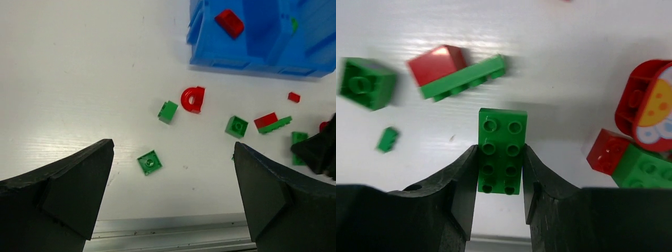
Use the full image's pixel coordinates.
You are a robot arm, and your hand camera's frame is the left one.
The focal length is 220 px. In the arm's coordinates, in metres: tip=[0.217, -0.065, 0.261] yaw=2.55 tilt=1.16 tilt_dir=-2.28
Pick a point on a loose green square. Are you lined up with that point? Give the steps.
Loose green square: at (149, 162)
Going straight down, the gripper lands at: (141, 166)
Offset right in the image: about 0.014 m
Offset up in the image: about 0.007 m
Image right, in the arm's axes = (cos(yaw), sin(yaw)) = (cos(2.55), sin(2.55)) = (-0.830, 0.558)
Image up, in the arm's axes = (-sin(yaw), cos(yaw)) = (-0.558, -0.830)
Move = offset right * image right + offset up * image up = 0.014 * (-0.830, 0.558) + 0.007 * (-0.558, -0.830) = (-0.016, 0.002) m
Target = tip + move = (0.217, -0.065) + (-0.016, 0.002) = (0.201, -0.063) m
Length of the move = sqrt((-0.016)^2 + 0.002^2) = 0.016 m
Lined up (within 0.02 m)? 0.016 < 0.02, so yes
